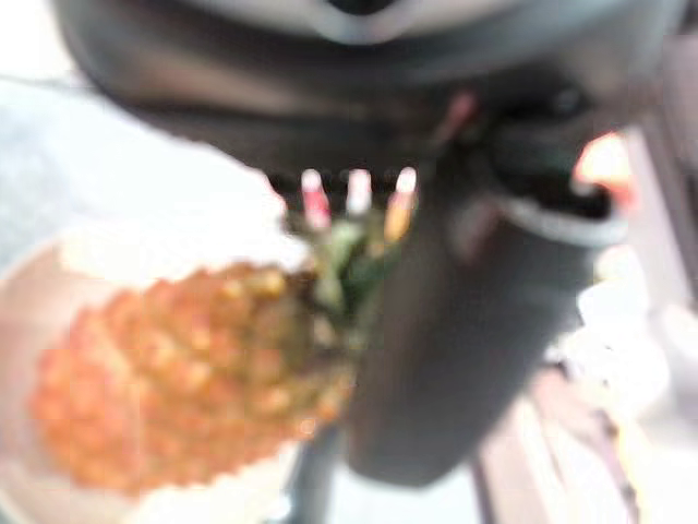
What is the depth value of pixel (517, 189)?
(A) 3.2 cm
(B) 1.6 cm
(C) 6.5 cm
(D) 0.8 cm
C
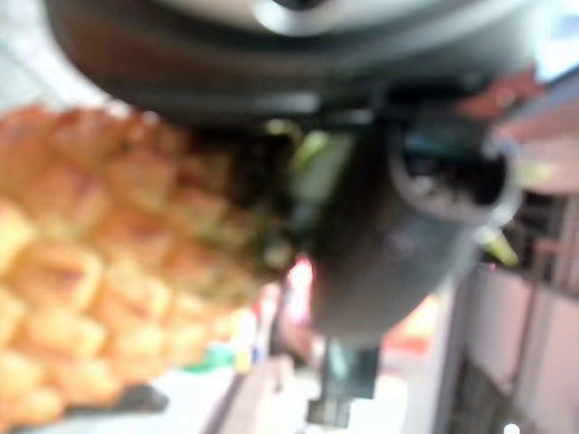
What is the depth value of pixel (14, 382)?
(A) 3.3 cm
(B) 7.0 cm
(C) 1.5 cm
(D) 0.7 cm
B
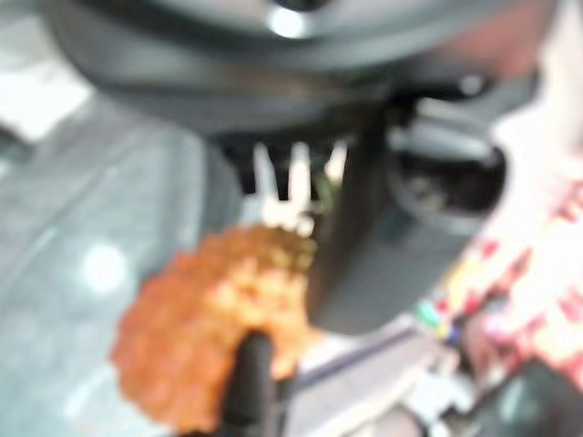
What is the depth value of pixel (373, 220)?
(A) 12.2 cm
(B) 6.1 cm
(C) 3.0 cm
B
